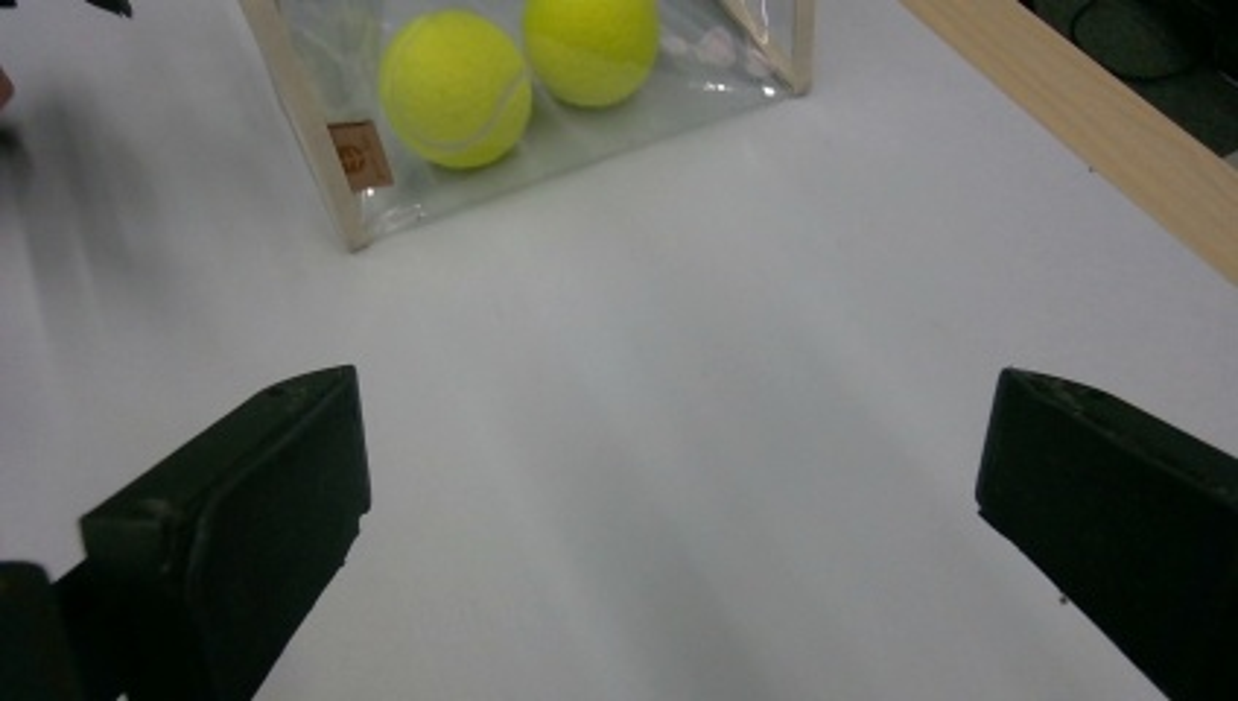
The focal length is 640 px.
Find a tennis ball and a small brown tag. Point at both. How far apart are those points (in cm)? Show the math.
Tennis ball: pixel (454, 71), depth ≈ 25.6 cm
Small brown tag: pixel (357, 147), depth ≈ 25.3 cm
Gap in the image plane ≈ 4.9 cm
Depth gap = 25.6 − 25.3 = 0.3 cm
Distance = √(gap in the image plane² + depth gap²) = √(4.9² + 0.3²) = 4.9 cm
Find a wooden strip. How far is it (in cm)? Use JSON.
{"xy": [1122, 138], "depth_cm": 35.6}
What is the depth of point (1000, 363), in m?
0.27
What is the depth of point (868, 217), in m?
0.30
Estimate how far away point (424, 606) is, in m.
0.22
